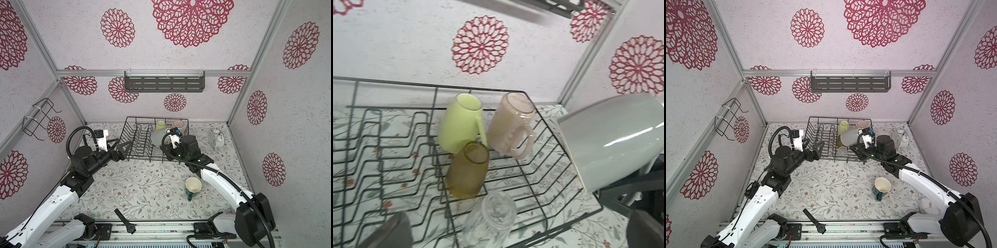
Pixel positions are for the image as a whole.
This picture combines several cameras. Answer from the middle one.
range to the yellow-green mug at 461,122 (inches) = 18
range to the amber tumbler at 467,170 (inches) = 16
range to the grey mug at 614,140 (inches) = 8
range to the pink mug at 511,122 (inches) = 20
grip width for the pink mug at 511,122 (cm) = 10
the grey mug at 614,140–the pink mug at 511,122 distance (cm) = 32
